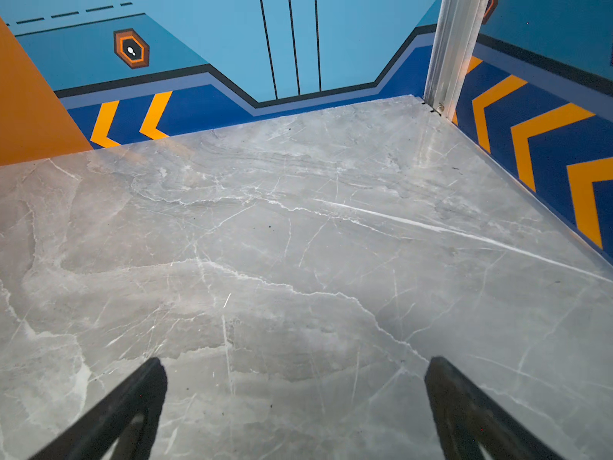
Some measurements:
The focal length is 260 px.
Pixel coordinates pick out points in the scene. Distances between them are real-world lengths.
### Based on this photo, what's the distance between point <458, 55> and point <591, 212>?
Around 25.8 cm.

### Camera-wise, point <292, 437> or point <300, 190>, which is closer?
That would be point <292, 437>.

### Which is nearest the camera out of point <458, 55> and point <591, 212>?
Point <591, 212> is the nearer one.

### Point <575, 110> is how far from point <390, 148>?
The distance is about 17.1 cm.

